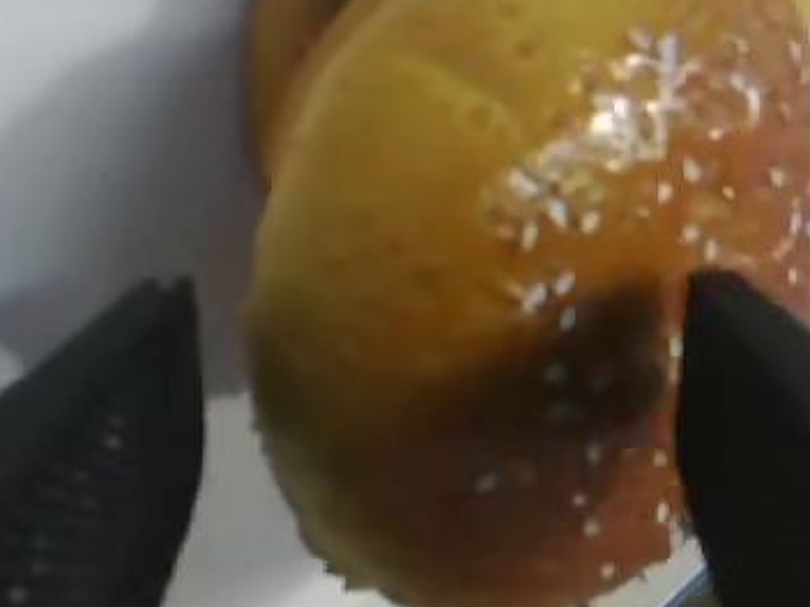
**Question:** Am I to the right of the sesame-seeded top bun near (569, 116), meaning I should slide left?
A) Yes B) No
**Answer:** B

